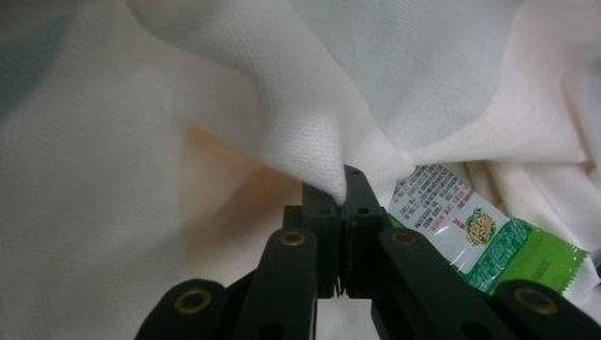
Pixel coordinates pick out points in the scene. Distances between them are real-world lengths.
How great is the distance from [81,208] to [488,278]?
0.182 meters

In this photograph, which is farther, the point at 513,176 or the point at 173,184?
the point at 513,176

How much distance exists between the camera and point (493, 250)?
162mm

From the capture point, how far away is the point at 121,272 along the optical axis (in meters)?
0.105

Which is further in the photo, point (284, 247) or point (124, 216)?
point (124, 216)

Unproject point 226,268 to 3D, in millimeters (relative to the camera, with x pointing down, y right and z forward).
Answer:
(40, -30, 125)

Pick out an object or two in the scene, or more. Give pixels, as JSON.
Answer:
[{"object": "white fabric", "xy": [284, 106]}, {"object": "packet", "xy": [482, 234]}]

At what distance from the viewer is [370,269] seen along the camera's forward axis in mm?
82

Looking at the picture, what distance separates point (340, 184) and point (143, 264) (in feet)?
0.249

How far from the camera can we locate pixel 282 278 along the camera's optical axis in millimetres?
61

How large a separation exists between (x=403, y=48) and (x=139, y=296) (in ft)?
0.491

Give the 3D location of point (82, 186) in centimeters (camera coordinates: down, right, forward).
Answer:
(0.5, -6.6, 9.2)

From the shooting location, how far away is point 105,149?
93 mm

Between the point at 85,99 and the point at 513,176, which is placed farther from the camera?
the point at 513,176

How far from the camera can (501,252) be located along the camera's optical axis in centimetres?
16.1

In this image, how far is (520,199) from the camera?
183 millimetres

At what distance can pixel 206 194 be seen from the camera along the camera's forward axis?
4.78 inches
